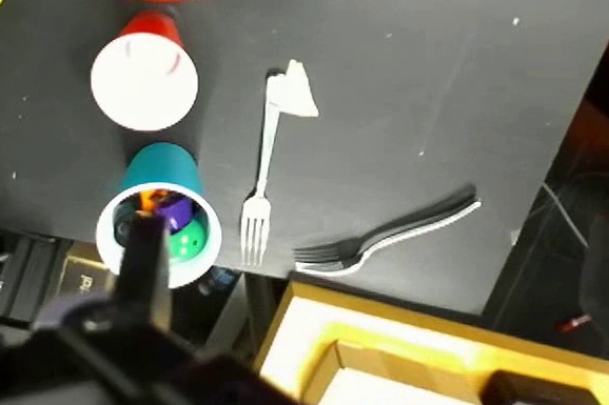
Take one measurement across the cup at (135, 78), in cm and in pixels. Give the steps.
Physical size ≈ 7.8 cm
Edge pixels: (94, 98), (187, 54)
Apparent size = sqrt((187 - 94)^2 + (98 - 54)^2) = 103 px
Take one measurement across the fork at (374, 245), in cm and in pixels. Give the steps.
Physical size ≈ 15.9 cm
Edge pixels: (297, 269), (453, 222)
Apparent size = sqrt((453 - 297)^2 + (269 - 222)^2) = 163 px
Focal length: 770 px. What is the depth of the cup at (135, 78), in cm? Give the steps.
Distance = focal length * physical size / apparent size = 770 * 7.8 / 103 = 58.3 cm
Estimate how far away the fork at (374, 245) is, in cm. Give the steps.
Distance = focal length * physical size / apparent size = 770 * 15.9 / 163 = 75.1 cm
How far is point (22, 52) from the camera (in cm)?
66.5
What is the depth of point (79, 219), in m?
0.74
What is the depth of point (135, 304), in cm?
12.2
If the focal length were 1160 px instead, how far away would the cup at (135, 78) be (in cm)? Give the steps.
Distance = focal length * physical size / apparent size = 1160 * 7.8 / 103 = 87.8 cm
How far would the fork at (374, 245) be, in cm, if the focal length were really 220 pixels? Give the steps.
Distance = focal length * physical size / apparent size = 220 * 15.9 / 163 = 21.5 cm
